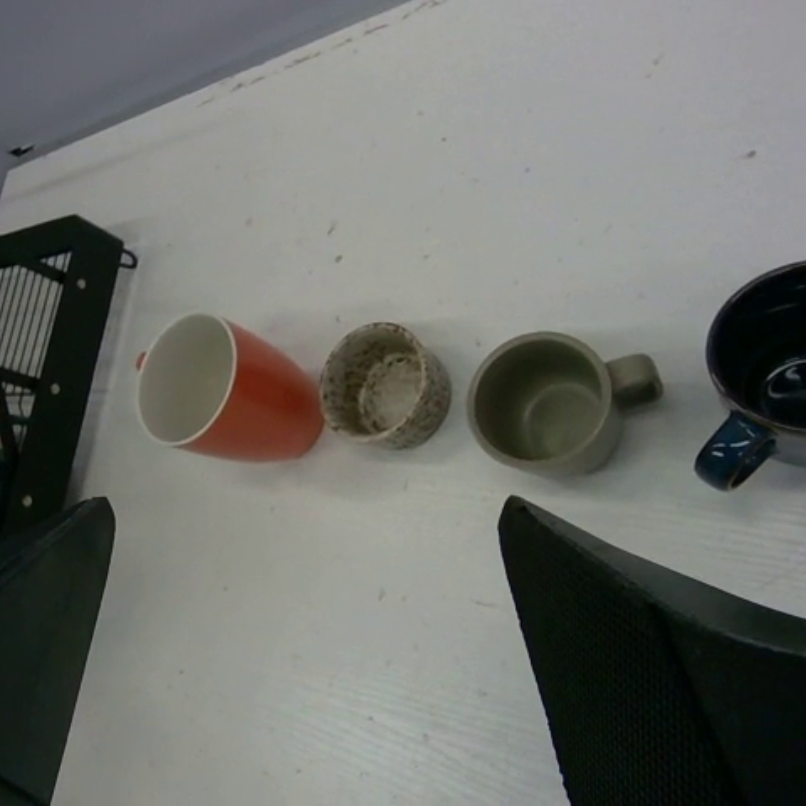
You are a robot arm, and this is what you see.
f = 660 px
> Is the list [the speckled beige cup @ (x=387, y=387), the orange cup @ (x=192, y=378)] already sorted by image x from largest to smallest, with x growing rightward?
Yes
> From the wrist camera's view, which side of the speckled beige cup @ (x=387, y=387) faces away from the gripper: left or right?
Right
> Would the mug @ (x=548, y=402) be right of centre in a horizontally flipped copy of this image?
No
> Sweeping your eyes across from the right edge, would the mug be seen before or after the midpoint?
Before
> If the camera image were accidentally flipped horizontally once, which side of the gripper would the orange cup @ (x=192, y=378) be on, right or left?
Right
